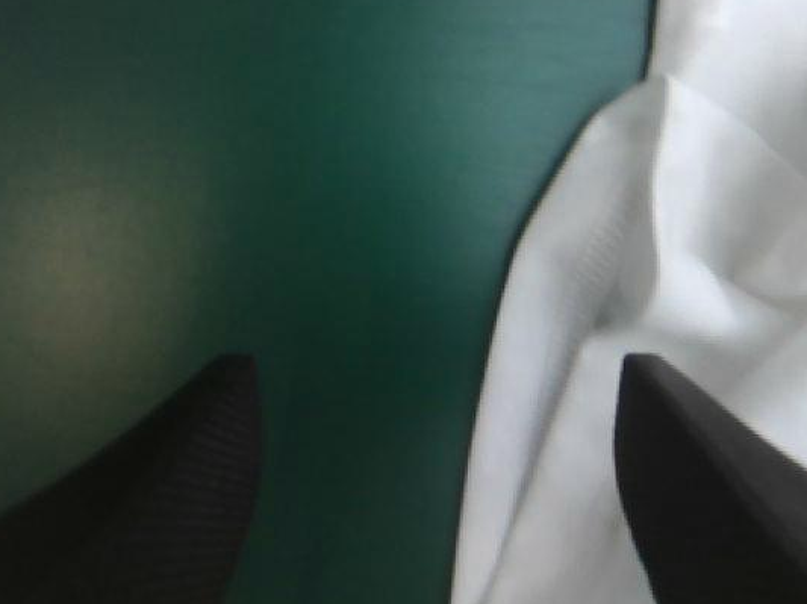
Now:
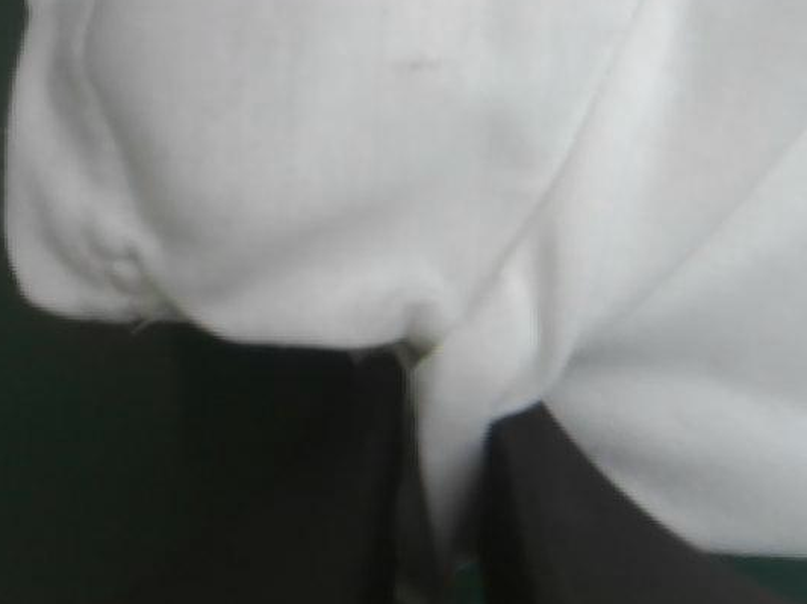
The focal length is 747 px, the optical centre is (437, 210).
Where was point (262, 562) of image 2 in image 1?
on the gripper
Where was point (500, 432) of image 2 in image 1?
on the gripper
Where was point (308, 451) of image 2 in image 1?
on the gripper
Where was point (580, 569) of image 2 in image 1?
on the gripper
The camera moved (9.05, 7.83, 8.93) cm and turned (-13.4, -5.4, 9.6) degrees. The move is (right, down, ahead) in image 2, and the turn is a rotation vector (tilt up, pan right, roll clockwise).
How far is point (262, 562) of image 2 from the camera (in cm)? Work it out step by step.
Match in image 1: it moves with the camera, so can't triangulate
Depth by eye ≈ 6.5 cm
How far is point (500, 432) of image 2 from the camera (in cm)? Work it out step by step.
Match in image 1: it moves with the camera, so can't triangulate
Depth by eye ≈ 9.3 cm
